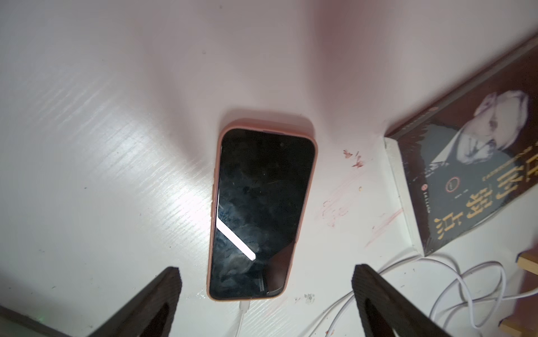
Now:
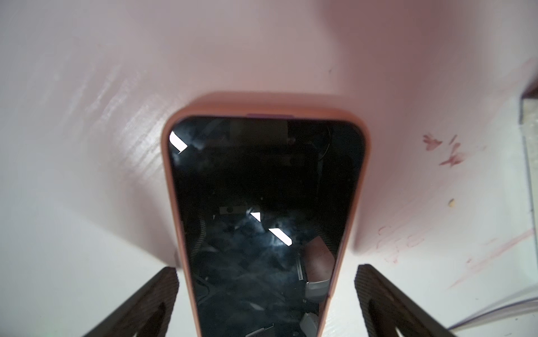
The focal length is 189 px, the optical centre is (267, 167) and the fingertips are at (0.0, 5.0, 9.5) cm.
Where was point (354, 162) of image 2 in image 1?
[310, 159]
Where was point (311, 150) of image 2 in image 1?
[289, 149]
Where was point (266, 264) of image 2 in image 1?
[261, 217]
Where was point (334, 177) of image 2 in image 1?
[300, 167]
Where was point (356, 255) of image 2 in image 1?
[311, 219]
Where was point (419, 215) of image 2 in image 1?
[344, 195]
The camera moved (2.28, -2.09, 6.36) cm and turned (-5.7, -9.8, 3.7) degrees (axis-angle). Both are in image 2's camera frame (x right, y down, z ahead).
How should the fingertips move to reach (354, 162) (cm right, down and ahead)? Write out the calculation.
Same point in image 1: (310, 159)
Lens distortion: small
Corrected for the turn = (310, 159) rotated by (5.7, 9.8, -3.7) degrees = (345, 135)
Shift in y = 135 - 162 = -27 px
Pixels from centre = 135 - 167 = -32 px
Depth = (focal length * move down - pixels from centre * move ahead) / shift = (189 * (-2.09) - (-32) * 6.36) / (-27) = (-395.01 - (-203.52)) / (-27) = -191.49 / (-27) = 7.1 cm
Right of the camera = (x - centre x) * depth / focal length = (354 - 267) * 7.1 / 189 = 3.3 cm
Down from the camera = (y - centre y) * depth / focal length = (162 - 167) * 7.1 / 189 = -0.2 cm
Offset = (right, down, depth) - fingertips = (3.3, -0.2, 7.1) - (0.0, 5.0, 9.5) = (3.3, -5.2, -2.4) cm
Would closing now pinch that exact spot? no
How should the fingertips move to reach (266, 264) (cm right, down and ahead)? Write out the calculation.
Same point in image 1: (261, 217)
Lens distortion: small
Corrected for the turn = (261, 217) rotated by (5.7, 9.8, -3.7) degrees = (296, 197)
Shift in y = 197 - 264 = -67 px
Pixels from centre = 197 - 167 = 30 px
Depth = (focal length * move down - pixels from centre * move ahead) / shift = (189 * (-2.09) - 30 * 6.36) / (-67) = (-395.01 - 190.8) / (-67) = -585.81 / (-67) = 8.7 cm
Right of the camera: about 0.0 cm
Down from the camera: about 4.2 cm
Offset = (right, down, depth) - fingertips = (0.0, 4.2, 8.7) - (0.0, 5.0, 9.5) = (0.0, -0.8, -0.8) cm
Would closing now pinch that exact spot? maybe
